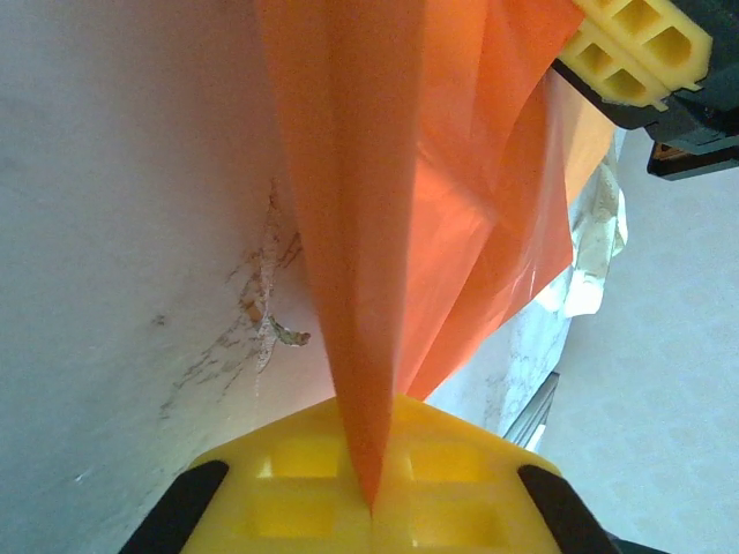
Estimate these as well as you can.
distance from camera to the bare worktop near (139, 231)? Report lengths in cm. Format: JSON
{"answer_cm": 6.1}
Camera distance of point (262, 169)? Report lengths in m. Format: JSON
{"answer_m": 0.076}
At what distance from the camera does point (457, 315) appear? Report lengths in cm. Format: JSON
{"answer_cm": 15.7}
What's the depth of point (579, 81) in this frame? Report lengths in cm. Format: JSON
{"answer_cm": 13.6}
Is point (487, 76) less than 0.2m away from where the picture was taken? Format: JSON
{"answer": true}
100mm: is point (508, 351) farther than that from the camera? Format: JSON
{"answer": true}
